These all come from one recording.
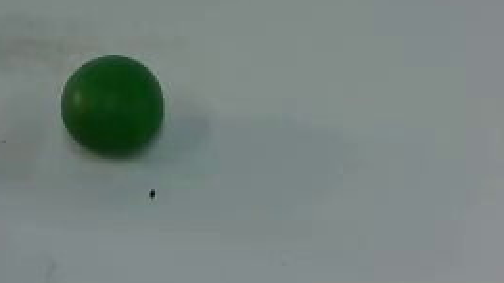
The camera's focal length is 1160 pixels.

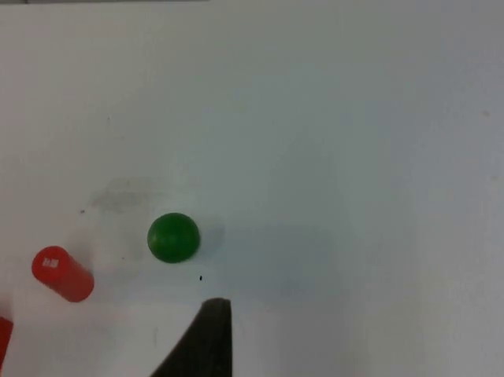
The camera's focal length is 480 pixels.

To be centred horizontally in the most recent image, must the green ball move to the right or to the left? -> right
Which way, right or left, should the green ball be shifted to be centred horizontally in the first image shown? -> right
